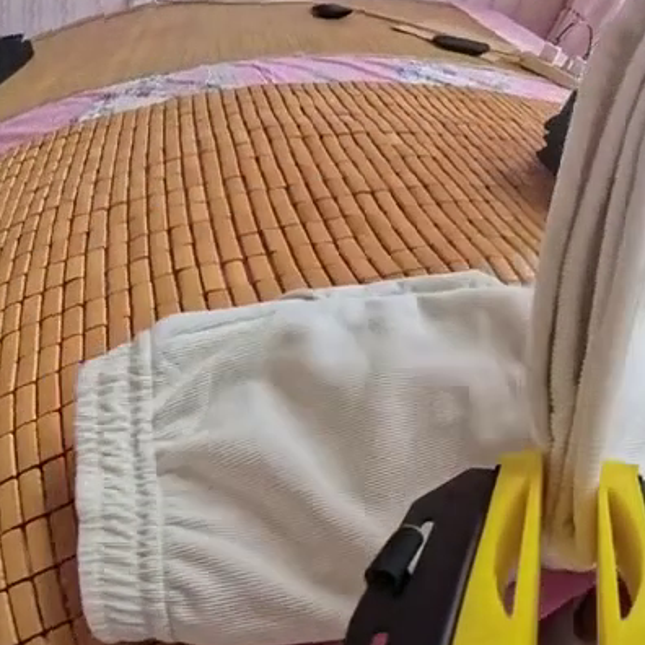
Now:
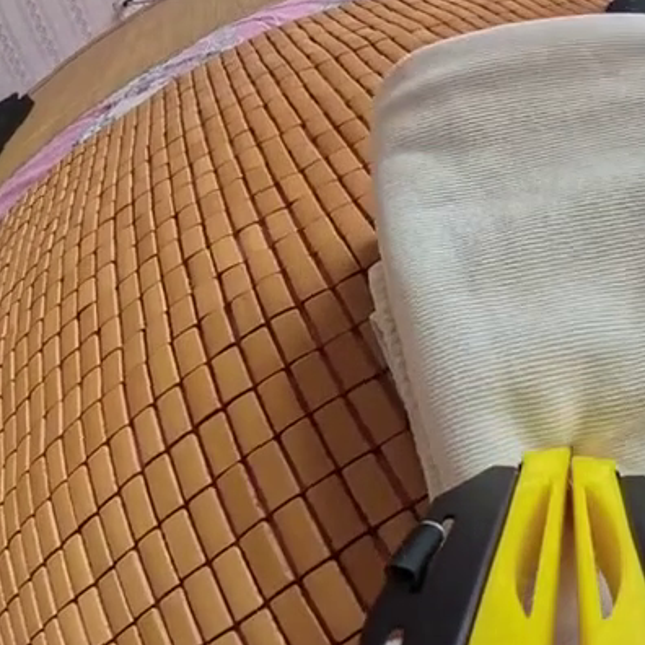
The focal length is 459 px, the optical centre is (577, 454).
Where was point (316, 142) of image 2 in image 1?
[296, 207]
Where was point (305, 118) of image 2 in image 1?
[289, 182]
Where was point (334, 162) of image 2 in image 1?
[310, 229]
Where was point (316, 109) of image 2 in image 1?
[299, 178]
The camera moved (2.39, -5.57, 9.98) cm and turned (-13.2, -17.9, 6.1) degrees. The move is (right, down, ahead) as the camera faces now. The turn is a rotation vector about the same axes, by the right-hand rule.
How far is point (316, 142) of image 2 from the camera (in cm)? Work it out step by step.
Same point in image 1: (296, 207)
Lens distortion: too large to triangulate
Depth: about 30.8 cm
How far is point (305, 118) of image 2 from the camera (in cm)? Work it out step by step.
Same point in image 1: (289, 182)
Lens distortion: too large to triangulate
Depth: about 31.8 cm
